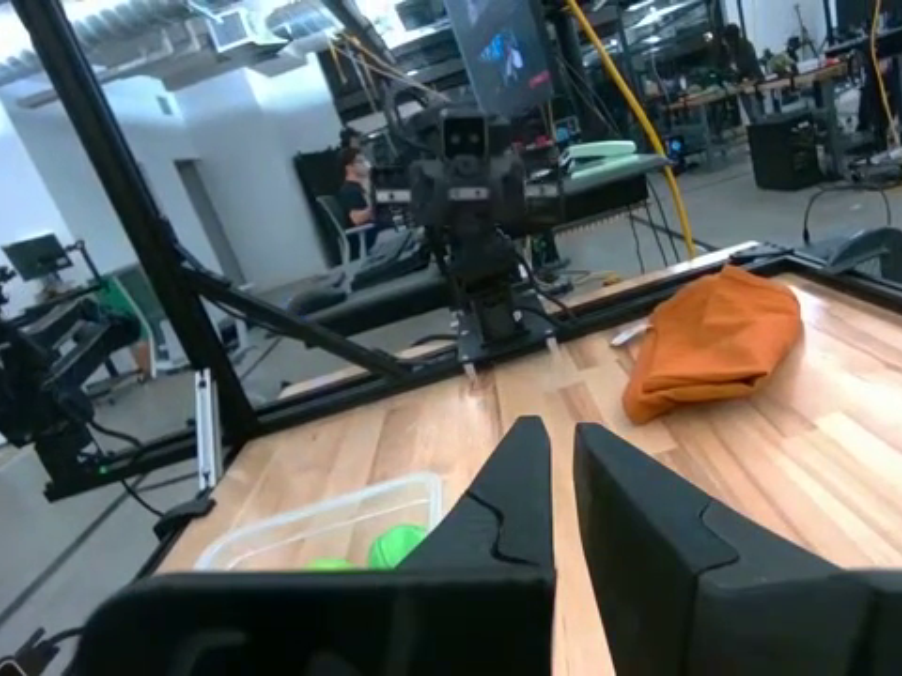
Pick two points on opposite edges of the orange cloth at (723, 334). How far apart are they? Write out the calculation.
Physical size ≈ 16.1 cm
Edge pixels: (638, 357), (800, 314)
Size in pixels = √((800 − 638)² + (357 − 314)²) = 168 px
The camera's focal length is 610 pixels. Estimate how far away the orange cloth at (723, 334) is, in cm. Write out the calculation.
Depth = focal length × physical size / size in pixels = 610 × 16.1 / 168 = 58.5 cm
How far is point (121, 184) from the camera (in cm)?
67.6
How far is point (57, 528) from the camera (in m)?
2.697
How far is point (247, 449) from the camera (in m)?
0.756
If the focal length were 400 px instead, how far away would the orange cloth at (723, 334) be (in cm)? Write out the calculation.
Depth = focal length × physical size / size in pixels = 400 × 16.1 / 168 = 38.3 cm
